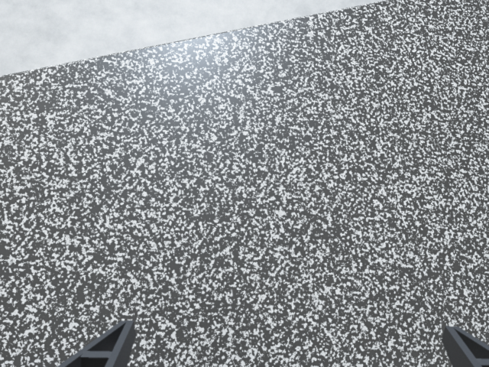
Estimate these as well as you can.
Which is closest to the gripper fingers — point (221, 113) or point (331, 66)?
Answer:
point (221, 113)
How far forward along the tool axis does point (276, 75) sit relative to the gripper's fingertips, in m? A rough figure will do.
Answer:
approx. 0.12 meters
